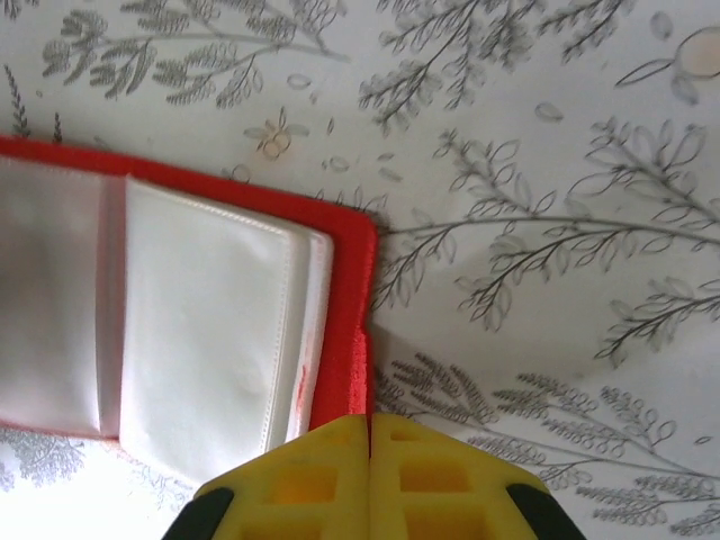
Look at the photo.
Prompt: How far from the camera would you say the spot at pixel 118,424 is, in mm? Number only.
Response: 159

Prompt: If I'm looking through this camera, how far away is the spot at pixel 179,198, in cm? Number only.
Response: 12.7

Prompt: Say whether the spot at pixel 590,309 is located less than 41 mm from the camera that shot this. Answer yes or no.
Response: no

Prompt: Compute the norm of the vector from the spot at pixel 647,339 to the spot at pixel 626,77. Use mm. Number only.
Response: 55

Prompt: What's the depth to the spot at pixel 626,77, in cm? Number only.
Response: 8.6

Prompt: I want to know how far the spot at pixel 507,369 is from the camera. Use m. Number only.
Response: 0.107

